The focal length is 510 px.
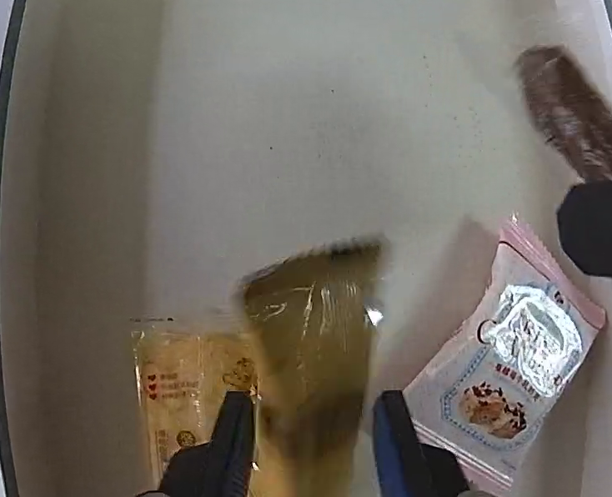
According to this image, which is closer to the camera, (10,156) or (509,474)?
(10,156)

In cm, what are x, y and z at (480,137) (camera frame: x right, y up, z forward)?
(6.1, 4.0, 17.0)

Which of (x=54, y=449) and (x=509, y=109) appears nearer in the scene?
(x=54, y=449)

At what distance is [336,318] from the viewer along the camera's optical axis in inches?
5.77

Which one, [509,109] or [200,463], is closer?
[200,463]

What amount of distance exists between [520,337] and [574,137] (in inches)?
2.62

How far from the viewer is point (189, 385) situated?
0.137 metres

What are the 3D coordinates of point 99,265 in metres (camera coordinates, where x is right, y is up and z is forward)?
(-0.064, -0.005, 0.150)

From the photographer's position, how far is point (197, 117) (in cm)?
15.8

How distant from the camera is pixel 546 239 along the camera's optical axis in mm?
170

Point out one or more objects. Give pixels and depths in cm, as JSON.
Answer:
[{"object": "blurred olive glossy packet", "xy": [314, 352], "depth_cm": 14.4}]

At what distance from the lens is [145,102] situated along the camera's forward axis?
0.157m

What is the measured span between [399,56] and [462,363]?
0.105m

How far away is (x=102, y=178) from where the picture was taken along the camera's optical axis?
15.3cm

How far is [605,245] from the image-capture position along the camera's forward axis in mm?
84

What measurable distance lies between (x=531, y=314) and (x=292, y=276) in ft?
0.247

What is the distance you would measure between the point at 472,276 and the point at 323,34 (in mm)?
97

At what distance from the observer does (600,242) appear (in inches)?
3.34
